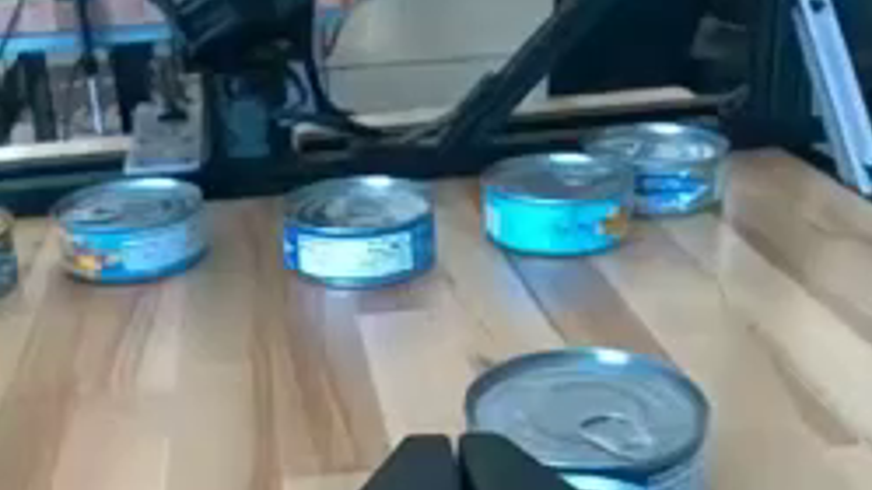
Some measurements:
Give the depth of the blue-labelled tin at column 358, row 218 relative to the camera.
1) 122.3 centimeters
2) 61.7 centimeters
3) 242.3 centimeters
2)
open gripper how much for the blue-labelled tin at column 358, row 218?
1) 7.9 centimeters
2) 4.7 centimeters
1)
